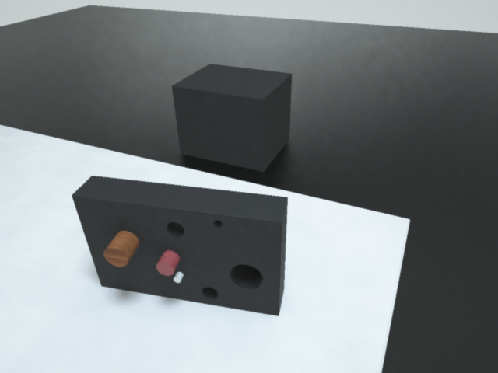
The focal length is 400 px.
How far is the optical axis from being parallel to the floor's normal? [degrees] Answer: Around 56°
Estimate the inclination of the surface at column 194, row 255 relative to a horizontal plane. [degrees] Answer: Around 90°
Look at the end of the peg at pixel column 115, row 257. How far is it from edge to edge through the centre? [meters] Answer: Around 0.02 m
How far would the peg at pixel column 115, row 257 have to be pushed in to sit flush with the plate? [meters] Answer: Around 0.02 m
